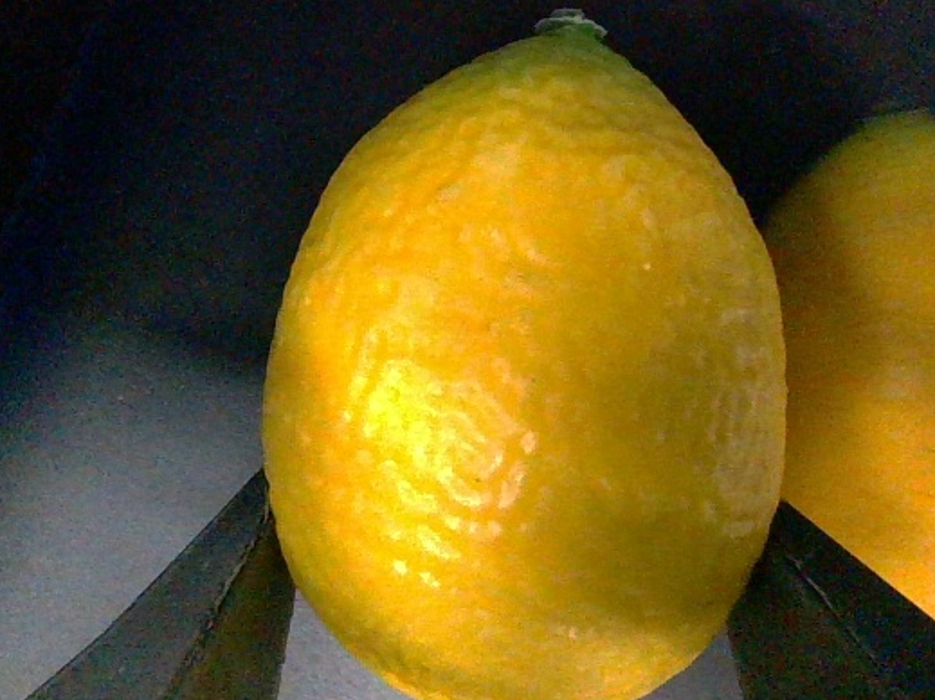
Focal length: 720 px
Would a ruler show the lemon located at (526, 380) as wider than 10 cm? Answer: no
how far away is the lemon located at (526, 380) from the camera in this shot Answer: Its depth is about 6.5 cm.
